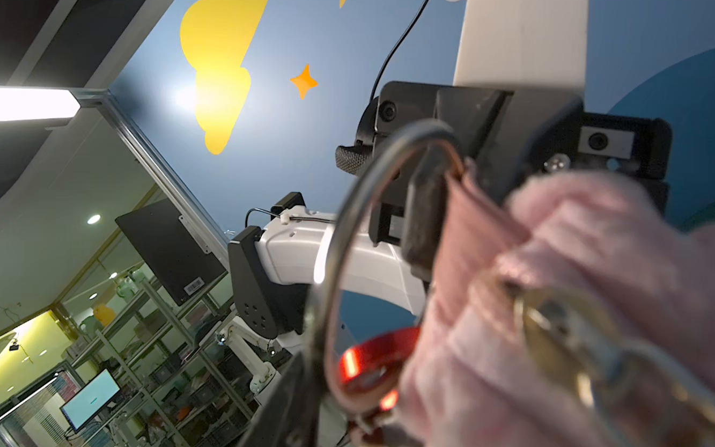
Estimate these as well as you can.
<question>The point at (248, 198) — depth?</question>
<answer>roughly 81.1 cm</answer>
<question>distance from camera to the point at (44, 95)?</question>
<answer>roughly 67.3 cm</answer>
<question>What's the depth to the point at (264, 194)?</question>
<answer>roughly 79.5 cm</answer>
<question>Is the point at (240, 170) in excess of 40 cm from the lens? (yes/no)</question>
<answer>yes</answer>
